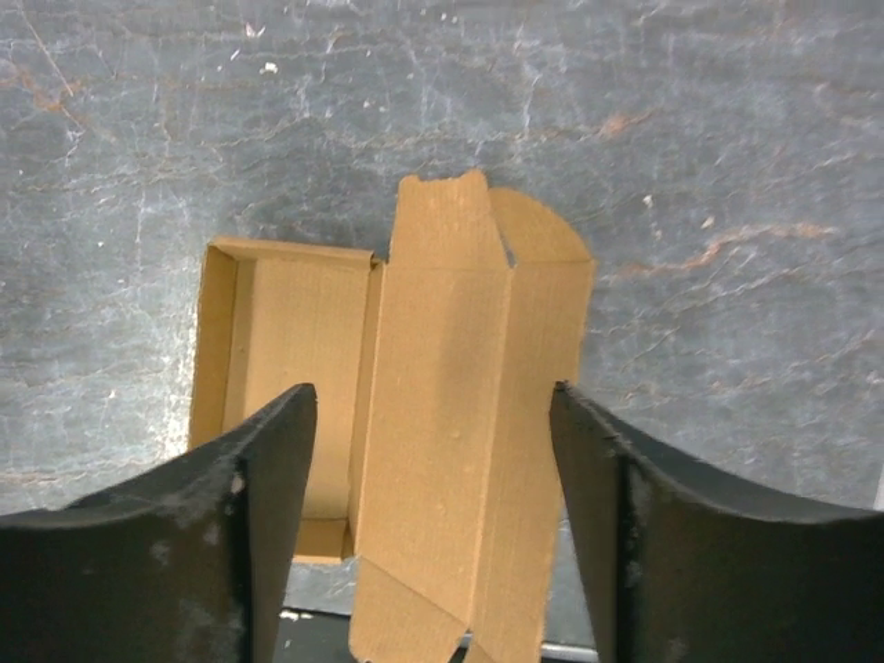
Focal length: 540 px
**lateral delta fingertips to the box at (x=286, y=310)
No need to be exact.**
10 cm left

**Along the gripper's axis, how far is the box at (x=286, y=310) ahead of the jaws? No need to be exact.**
16 cm

